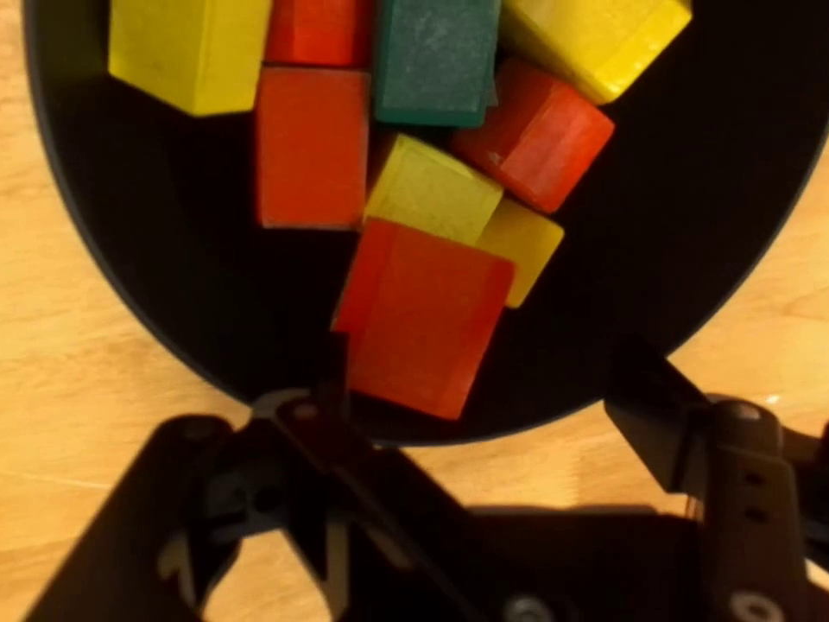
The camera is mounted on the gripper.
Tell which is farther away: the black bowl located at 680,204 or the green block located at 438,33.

black bowl

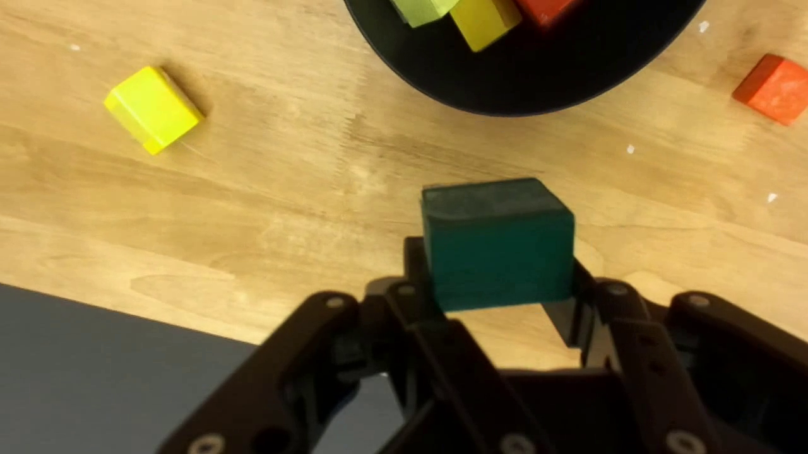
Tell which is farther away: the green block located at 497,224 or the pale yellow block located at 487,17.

pale yellow block

